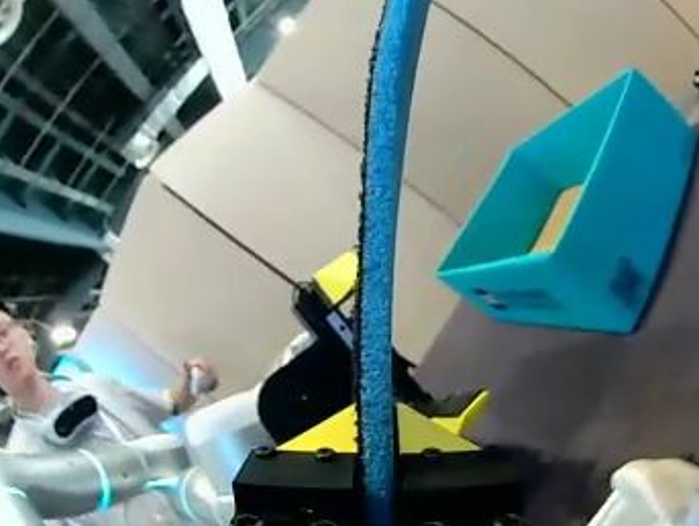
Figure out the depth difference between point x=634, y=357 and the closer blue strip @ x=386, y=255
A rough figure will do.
28cm
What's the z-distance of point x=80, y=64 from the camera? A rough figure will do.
451cm
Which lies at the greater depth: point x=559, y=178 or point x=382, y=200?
Point x=559, y=178
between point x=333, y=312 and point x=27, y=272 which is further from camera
Point x=27, y=272
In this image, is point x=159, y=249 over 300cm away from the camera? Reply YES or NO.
NO
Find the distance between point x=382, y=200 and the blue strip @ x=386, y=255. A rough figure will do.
1cm
